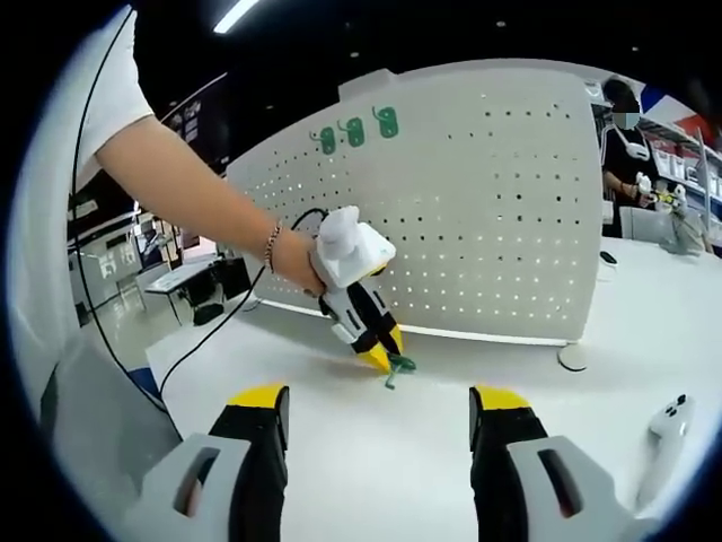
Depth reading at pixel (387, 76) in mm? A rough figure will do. 2132
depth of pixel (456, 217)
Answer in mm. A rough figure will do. 281
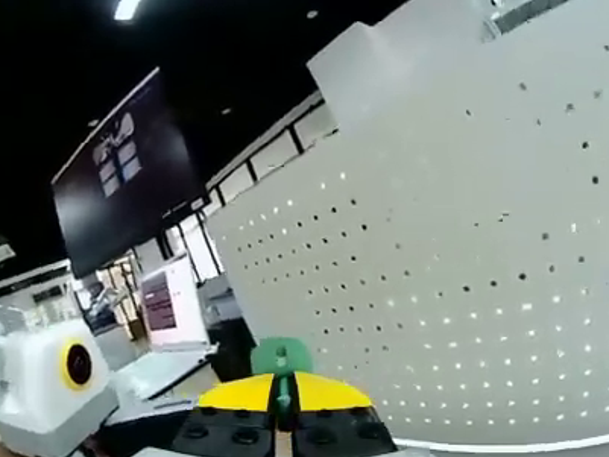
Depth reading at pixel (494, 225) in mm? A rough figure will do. 216
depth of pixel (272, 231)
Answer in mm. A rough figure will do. 386
